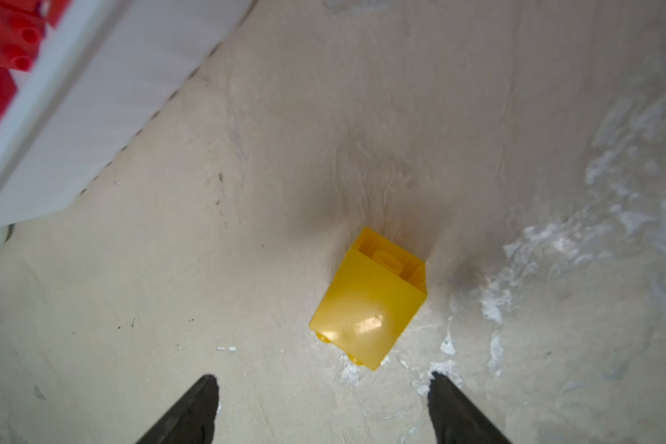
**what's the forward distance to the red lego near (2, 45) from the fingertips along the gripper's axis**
0.110 m

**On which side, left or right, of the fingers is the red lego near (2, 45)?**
left

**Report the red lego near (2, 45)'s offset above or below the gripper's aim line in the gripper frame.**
up 0.104 m

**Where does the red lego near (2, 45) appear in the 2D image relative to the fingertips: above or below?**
above

